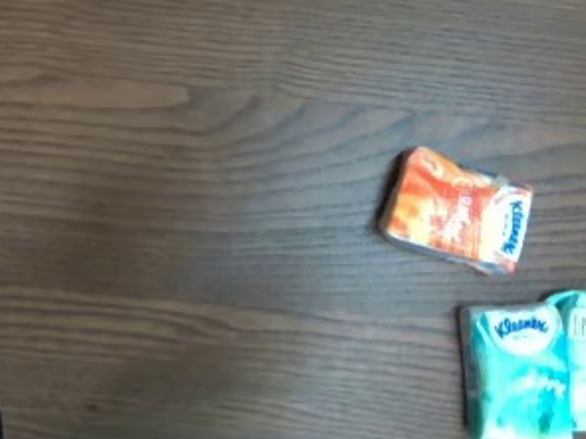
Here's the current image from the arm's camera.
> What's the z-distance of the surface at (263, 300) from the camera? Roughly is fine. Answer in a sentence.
The distance from the camera to the surface at (263, 300) is 37 centimeters.
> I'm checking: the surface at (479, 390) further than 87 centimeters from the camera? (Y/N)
N
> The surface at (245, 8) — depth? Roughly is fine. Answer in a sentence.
The distance between the lens and the surface at (245, 8) is 38 centimeters.
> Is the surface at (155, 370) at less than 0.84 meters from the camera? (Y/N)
Y
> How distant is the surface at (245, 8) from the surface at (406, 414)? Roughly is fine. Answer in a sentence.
The direct distance between the surface at (406, 414) and the surface at (245, 8) works out to 25 centimeters.
